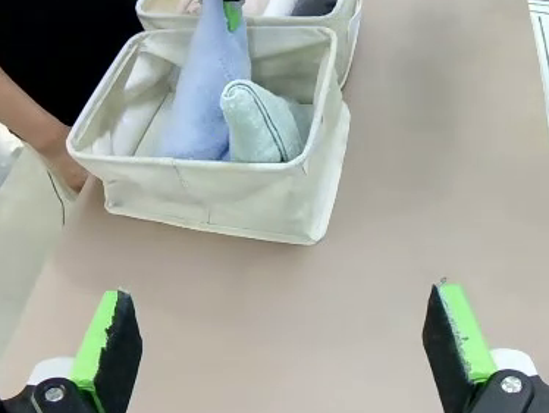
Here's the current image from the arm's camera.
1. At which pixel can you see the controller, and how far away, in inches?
I can't answer that: there isn't a controller in the photo.
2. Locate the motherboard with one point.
I can't tell, because I don't see any motherboard.
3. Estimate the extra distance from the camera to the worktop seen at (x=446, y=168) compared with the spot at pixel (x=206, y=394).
4.3 inches
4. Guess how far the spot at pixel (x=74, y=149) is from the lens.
22.2 inches
